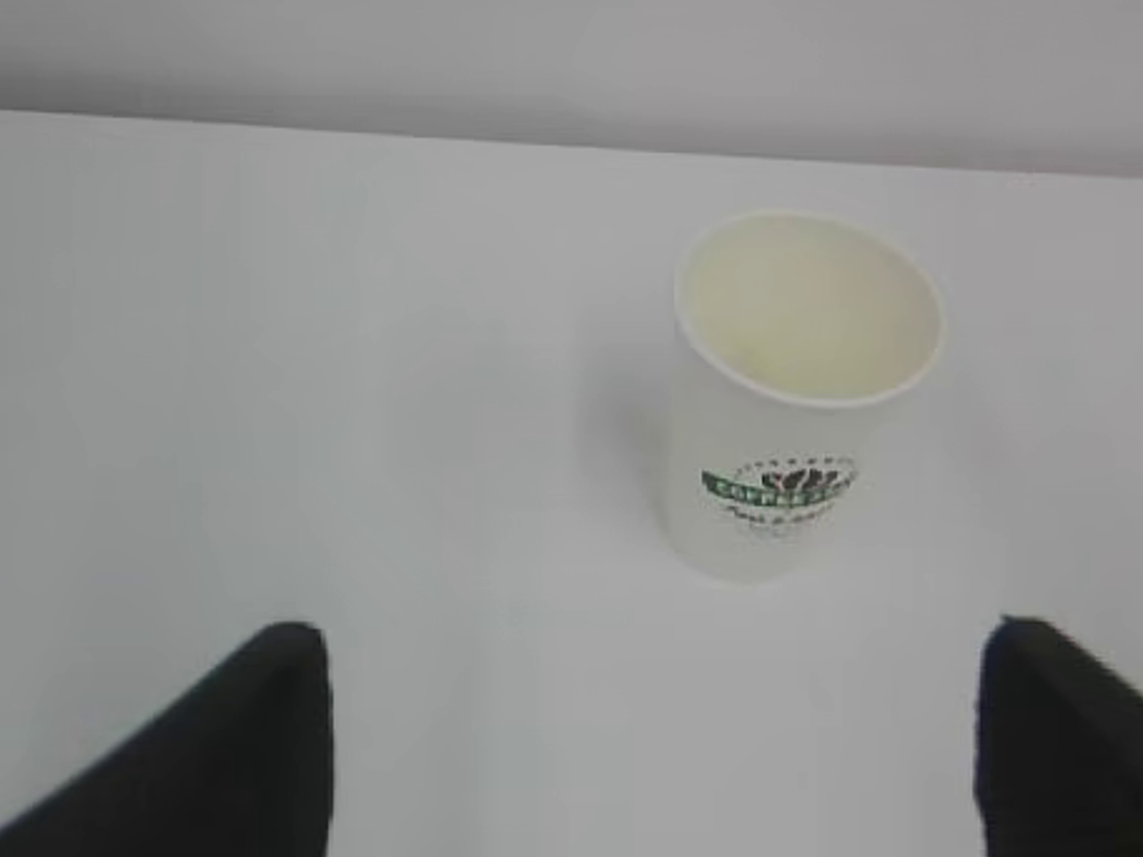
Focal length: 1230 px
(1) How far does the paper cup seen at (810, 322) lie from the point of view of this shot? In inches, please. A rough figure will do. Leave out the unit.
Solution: 17
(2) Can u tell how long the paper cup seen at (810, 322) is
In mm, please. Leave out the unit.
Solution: 122
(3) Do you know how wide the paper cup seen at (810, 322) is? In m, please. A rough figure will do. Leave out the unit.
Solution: 0.07
